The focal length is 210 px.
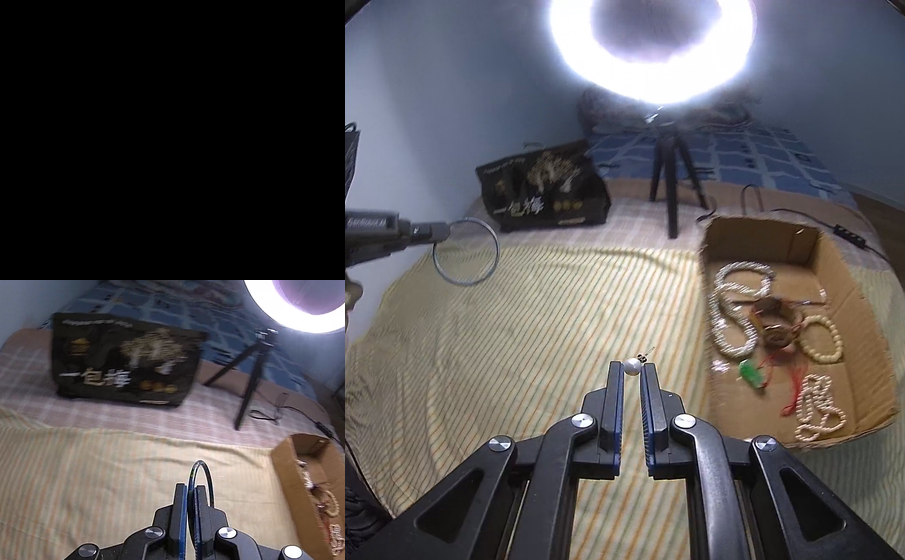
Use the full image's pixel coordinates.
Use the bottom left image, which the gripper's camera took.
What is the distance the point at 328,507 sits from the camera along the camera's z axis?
1.063 ft

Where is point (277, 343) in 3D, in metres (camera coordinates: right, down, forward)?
(0.568, -0.437, 1.019)

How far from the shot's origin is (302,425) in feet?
1.613

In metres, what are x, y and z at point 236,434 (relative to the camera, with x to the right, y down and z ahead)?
(0.120, 0.026, 0.392)

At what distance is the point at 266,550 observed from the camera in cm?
6.3

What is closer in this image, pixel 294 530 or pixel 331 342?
pixel 294 530

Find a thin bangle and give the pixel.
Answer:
(203, 476)

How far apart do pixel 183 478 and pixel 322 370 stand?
7.135 ft

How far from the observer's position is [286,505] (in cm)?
30.7

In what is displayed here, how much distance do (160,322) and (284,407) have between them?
1.555ft

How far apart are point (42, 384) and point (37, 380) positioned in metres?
0.016

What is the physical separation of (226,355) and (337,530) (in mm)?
584

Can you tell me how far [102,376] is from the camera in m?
0.313

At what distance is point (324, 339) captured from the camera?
1500mm

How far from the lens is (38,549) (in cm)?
17.2

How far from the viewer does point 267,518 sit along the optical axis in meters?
0.282

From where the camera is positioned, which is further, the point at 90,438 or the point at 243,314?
the point at 243,314

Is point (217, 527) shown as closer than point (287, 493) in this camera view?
Yes
